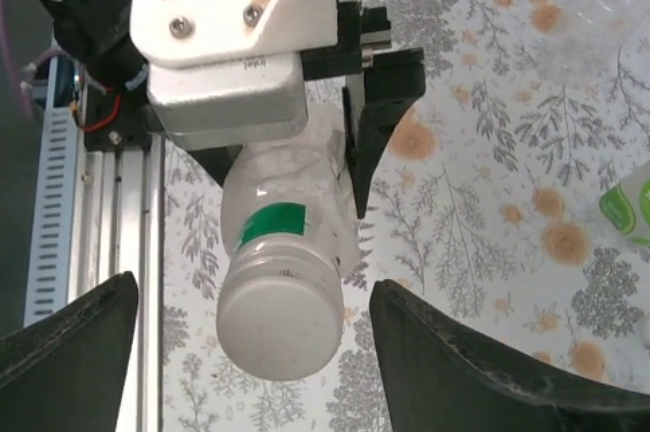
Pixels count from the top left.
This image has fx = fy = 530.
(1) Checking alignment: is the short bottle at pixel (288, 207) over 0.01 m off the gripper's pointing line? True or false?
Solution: True
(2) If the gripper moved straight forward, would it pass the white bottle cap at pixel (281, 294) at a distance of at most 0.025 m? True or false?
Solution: True
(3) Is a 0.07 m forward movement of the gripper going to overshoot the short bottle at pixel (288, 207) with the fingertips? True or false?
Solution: True
